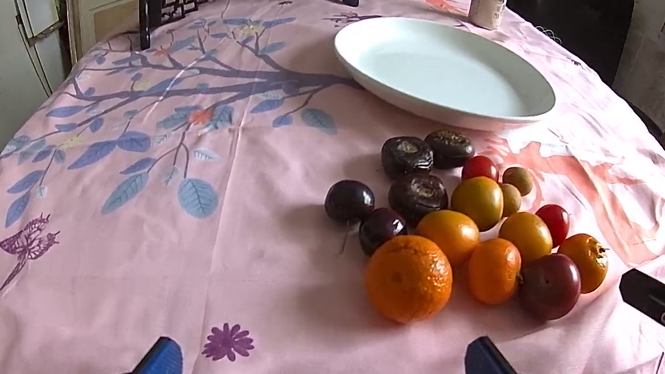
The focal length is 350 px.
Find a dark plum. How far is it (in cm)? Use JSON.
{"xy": [349, 200], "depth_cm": 21.4}
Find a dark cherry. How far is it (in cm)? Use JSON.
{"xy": [383, 223], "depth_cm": 20.2}
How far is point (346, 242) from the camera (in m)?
0.22
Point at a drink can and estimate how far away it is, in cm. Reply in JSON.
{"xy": [488, 1], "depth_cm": 47.5}
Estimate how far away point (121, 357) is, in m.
0.16
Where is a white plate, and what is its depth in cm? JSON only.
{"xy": [453, 76], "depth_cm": 35.8}
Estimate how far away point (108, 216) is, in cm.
22.8
